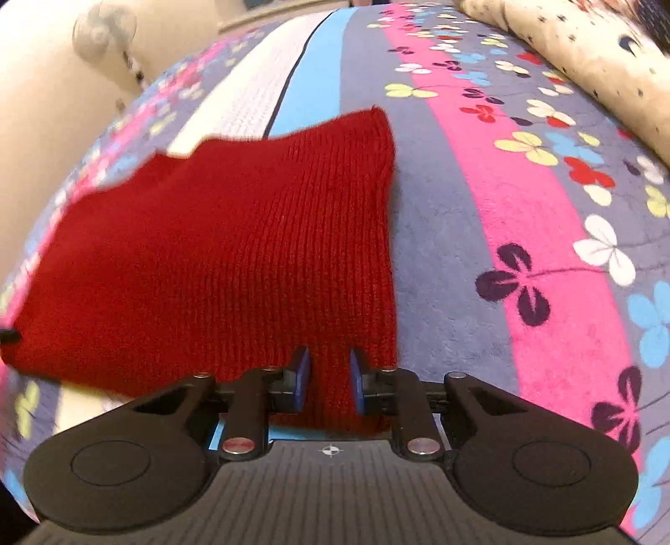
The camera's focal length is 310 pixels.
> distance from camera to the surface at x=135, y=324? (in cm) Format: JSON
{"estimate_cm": 15.7}
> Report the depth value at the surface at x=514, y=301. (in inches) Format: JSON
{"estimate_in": 7.4}
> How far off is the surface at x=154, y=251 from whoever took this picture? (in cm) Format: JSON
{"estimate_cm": 16.8}
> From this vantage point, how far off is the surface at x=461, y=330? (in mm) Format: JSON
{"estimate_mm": 187}
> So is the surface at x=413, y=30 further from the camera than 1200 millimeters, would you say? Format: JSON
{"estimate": false}
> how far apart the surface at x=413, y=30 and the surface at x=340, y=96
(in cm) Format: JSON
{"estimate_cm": 51.9}
